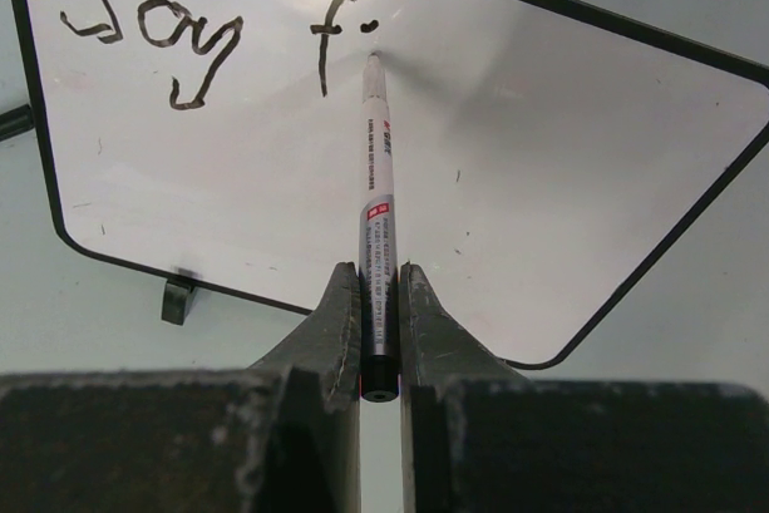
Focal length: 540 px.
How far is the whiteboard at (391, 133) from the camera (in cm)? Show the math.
Actual size ≈ 30.6 cm
Edges: (22, 39), (698, 212)
Apparent size = √((698 - 22)² + (212 - 39)²) = 698 px
Depth = focal length · actual size / apparent size = 540 · 30.6 / 698 = 23.7 cm
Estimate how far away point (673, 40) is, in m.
0.203
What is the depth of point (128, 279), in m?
0.326
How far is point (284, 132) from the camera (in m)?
0.244
